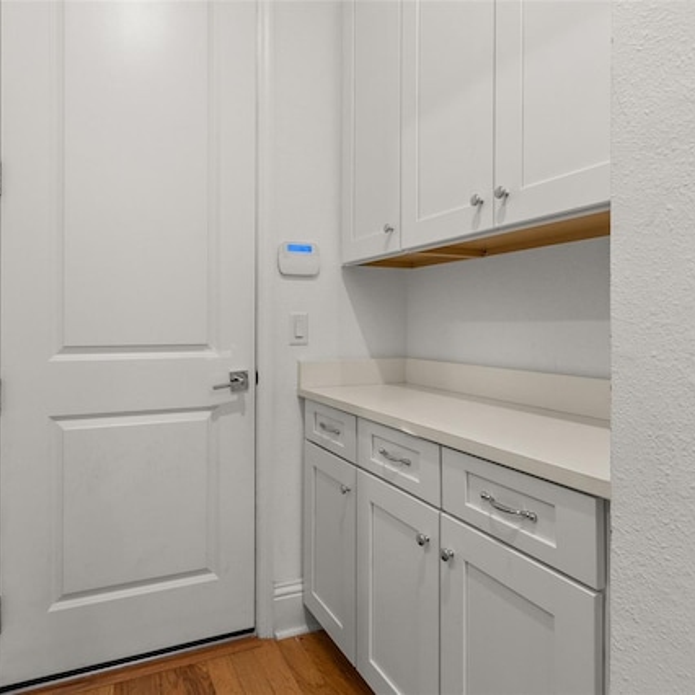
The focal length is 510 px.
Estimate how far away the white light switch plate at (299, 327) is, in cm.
184.7
